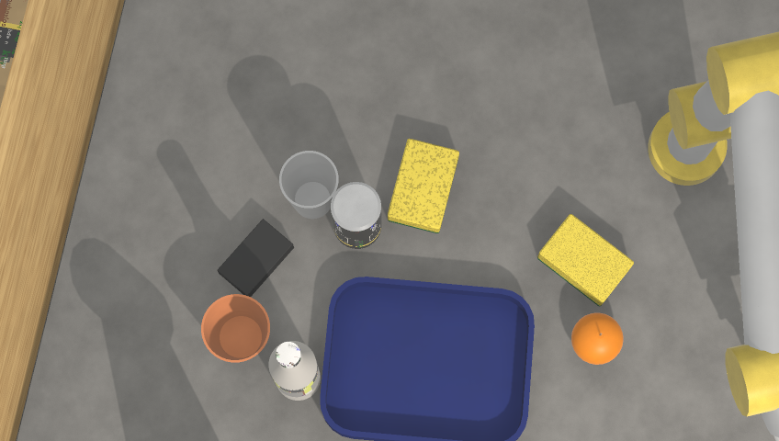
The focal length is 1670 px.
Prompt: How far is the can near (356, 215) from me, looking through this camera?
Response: It's roughly 7 feet from the lens.

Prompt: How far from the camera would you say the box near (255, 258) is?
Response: The box near (255, 258) sits about 7 feet away.

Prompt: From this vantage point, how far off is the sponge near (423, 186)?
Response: The depth is 7 feet.

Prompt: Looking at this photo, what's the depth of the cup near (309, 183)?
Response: It's roughly 8 feet from the lens.

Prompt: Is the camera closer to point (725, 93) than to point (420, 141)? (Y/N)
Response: Y

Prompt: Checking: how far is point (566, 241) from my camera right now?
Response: Roughly 7 feet.

